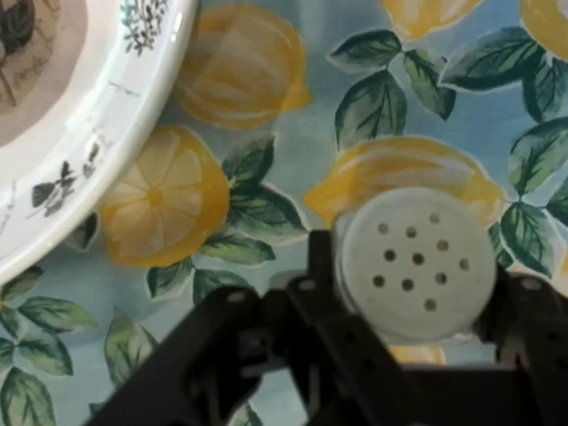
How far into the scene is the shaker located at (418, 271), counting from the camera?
It's 135 millimetres away.
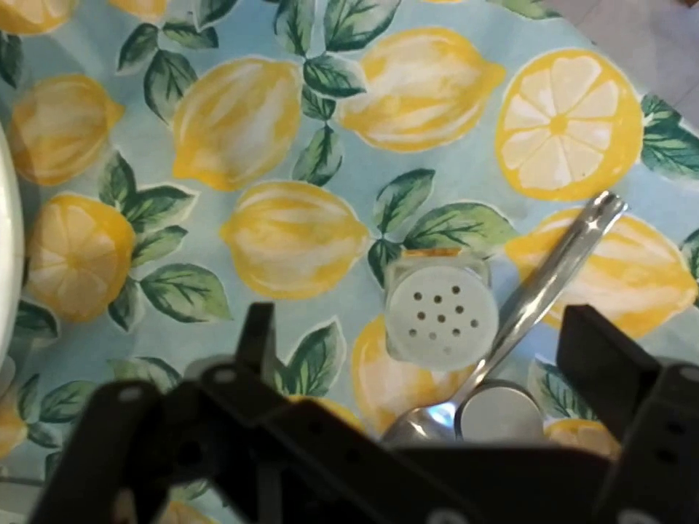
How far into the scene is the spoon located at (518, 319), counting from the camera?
It's 288 millimetres away.
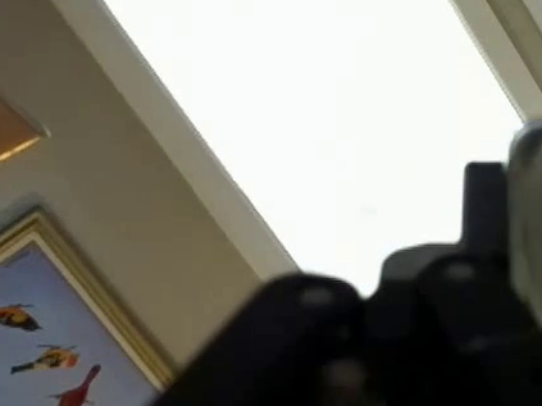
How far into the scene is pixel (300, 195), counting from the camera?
It's 3010 millimetres away.
